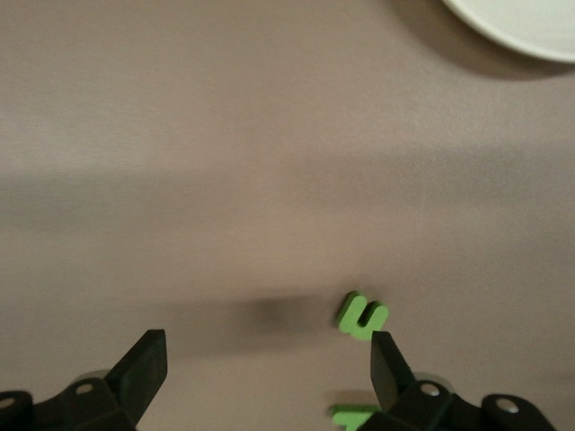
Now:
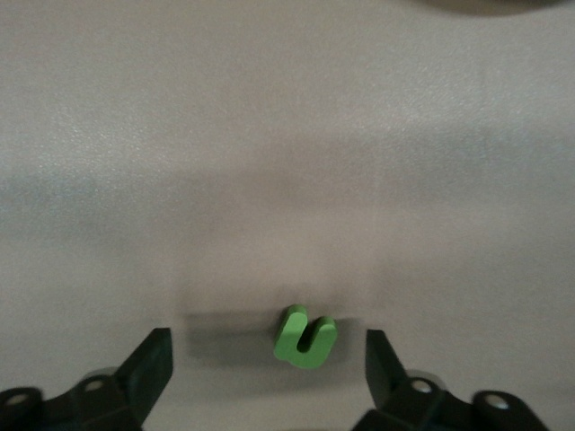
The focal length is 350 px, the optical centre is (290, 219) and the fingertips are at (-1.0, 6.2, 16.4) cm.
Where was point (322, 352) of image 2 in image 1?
[376, 327]
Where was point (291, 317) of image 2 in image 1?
[354, 299]
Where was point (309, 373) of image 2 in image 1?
[365, 343]
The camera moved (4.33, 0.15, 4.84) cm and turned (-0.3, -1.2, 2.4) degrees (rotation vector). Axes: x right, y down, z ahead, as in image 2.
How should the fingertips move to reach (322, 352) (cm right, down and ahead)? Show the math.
Same point in image 1: (376, 327)
Lens distortion: small
Corrected for the turn = (376, 327) rotated by (0.3, 1.2, -2.4) degrees = (388, 322)
Disparity in x = 388 - 322 = 66 px
Pixels from centre = 388 - 290 = 98 px
Depth = (focal length * move right - pixels from centre * move ahead) / disparity = (350 * 4.33 - 98 * 4.84) / 66 = (1515.5 - 474.32) / 66 = 1041.18 / 66 = 15.8 cm
Right of the camera = (x - centre x) * depth / focal length = (322 - 290) * 15.8 / 350 = 1.4 cm
Down from the camera = (y - centre y) * depth / focal length = (352 - 219) * 15.8 / 350 = 6.0 cm
Offset = (right, down, depth) - fingertips = (1.4, 6.0, 15.8) - (-1.0, 6.2, 16.4) = (2.4, -0.2, -0.6) cm
Between the fingers? maybe
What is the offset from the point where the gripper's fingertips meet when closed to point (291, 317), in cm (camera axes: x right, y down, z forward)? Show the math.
Same point in image 1: (354, 299)
Lens distortion: small
Corrected for the turn = (354, 299) rotated by (0.3, 1.2, -2.4) degrees = (365, 294)
Disparity in x = 365 - 291 = 74 px
Pixels from centre = 365 - 290 = 75 px
Depth = (focal length * move right - pixels from centre * move ahead) / disparity = (350 * 4.33 - 75 * 4.84) / 74 = (1515.5 - 363) / 74 = 1152.5 / 74 = 15.6 cm
Right of the camera = (x - centre x) * depth / focal length = (291 - 290) * 15.6 / 350 = 0.0 cm
Down from the camera = (y - centre y) * depth / focal length = (317 - 219) * 15.6 / 350 = 4.4 cm
Offset = (right, down, depth) - fingertips = (0.0, 4.4, 15.6) - (-1.0, 6.2, 16.4) = (1.0, -1.8, -0.8) cm
Between the fingers? no
